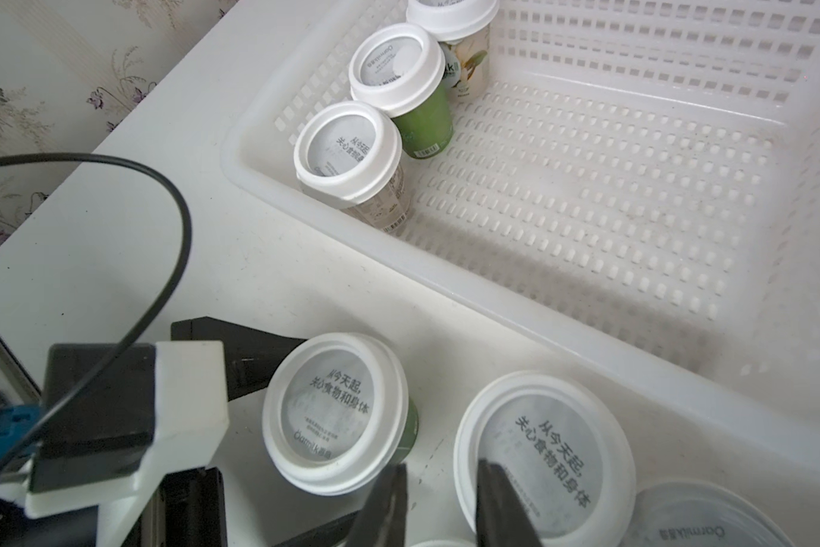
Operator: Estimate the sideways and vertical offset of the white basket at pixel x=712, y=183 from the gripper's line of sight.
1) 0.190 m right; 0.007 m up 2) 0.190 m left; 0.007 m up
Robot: 1)
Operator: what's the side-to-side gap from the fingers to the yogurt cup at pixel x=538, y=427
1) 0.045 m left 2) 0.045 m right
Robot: 2)
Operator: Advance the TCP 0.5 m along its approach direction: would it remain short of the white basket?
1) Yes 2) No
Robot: 2)
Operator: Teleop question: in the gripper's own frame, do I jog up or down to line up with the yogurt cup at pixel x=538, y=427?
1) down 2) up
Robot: 1)
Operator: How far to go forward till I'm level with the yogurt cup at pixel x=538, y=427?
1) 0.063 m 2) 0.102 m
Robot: 1)
